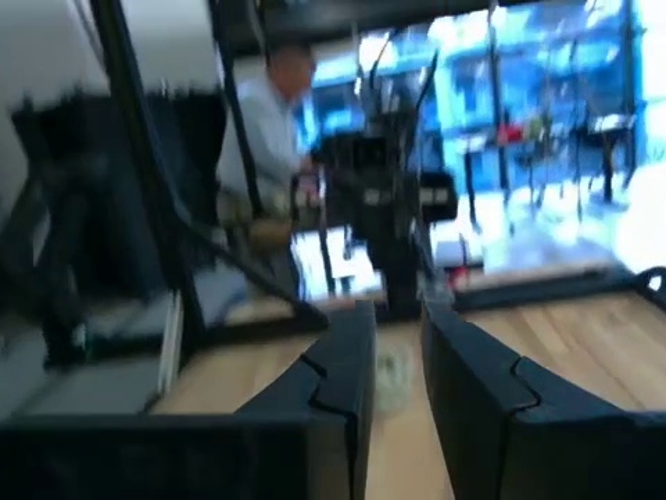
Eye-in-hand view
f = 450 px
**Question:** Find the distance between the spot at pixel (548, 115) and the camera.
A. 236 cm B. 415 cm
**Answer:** B.

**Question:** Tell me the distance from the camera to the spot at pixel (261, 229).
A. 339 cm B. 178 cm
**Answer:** B.

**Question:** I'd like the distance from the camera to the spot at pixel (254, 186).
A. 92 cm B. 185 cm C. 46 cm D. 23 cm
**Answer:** B.

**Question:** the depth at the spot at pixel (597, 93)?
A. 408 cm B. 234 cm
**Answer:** A.

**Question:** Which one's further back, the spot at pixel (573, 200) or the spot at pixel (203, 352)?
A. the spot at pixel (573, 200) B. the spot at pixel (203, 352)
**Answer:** A.

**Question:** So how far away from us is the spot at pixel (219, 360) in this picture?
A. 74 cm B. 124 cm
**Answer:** A.

